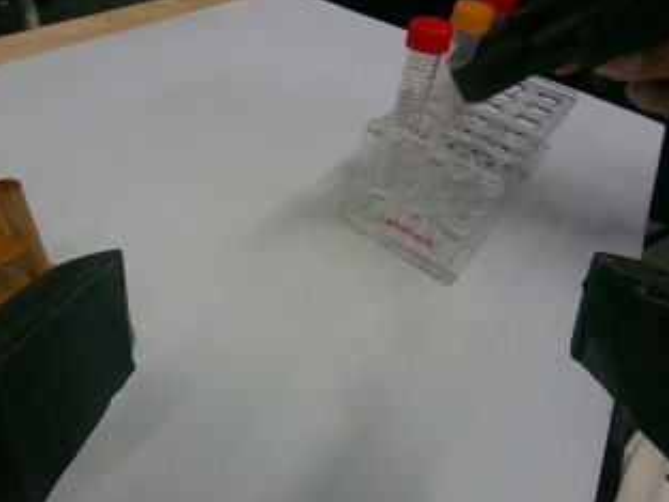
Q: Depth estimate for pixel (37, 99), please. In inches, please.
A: 13.7
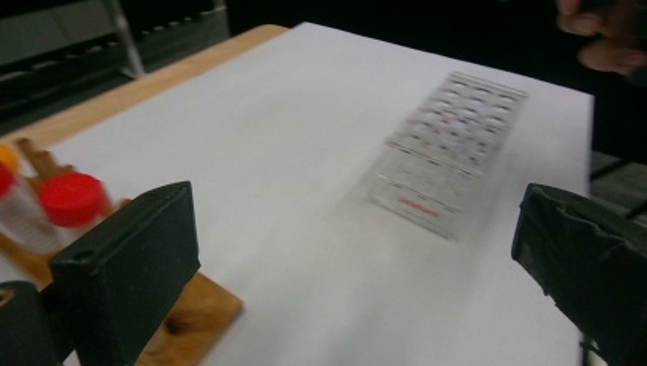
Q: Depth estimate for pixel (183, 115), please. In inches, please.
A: 16.0
